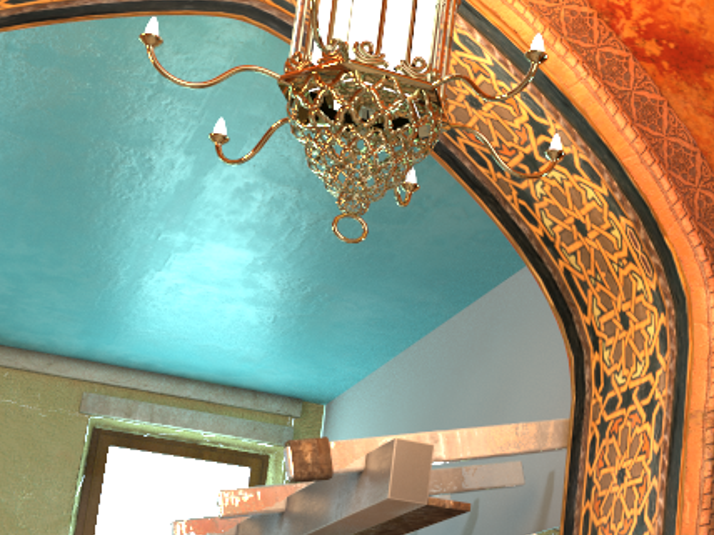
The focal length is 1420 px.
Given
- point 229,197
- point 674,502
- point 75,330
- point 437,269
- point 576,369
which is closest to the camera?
point 674,502

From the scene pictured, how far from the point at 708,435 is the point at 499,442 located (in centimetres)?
136

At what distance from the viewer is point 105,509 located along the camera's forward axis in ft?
41.1

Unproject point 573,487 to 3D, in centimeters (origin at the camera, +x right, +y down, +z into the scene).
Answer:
(97, 98, 632)

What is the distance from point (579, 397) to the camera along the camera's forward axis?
21.2 feet

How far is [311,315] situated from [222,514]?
138 inches

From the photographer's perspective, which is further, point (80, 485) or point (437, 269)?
point (80, 485)

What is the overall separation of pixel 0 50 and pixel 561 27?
2.95m

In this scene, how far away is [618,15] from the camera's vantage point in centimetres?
582

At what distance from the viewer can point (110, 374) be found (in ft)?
41.5

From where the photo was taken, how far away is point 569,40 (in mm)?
5683

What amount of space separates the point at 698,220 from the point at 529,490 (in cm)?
304

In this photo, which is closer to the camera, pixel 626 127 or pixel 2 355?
pixel 626 127

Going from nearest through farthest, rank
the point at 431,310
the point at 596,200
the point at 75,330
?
the point at 596,200 < the point at 431,310 < the point at 75,330

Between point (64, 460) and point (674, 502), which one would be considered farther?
point (64, 460)

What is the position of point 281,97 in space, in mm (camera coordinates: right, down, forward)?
(-365, -818, 7391)

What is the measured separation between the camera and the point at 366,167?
4.17m

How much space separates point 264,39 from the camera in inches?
270

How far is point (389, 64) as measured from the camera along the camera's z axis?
13.6 ft

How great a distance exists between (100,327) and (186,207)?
2.94m

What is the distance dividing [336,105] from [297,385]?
8.46 meters

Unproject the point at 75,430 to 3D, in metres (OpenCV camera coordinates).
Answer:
(-2.29, 1.40, 12.52)

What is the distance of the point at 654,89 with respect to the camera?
576 cm
